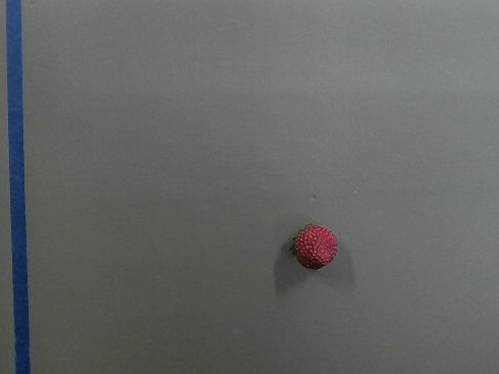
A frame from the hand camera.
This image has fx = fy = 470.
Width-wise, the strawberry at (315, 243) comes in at 3 centimeters.
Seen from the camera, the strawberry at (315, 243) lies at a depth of 32 centimeters.
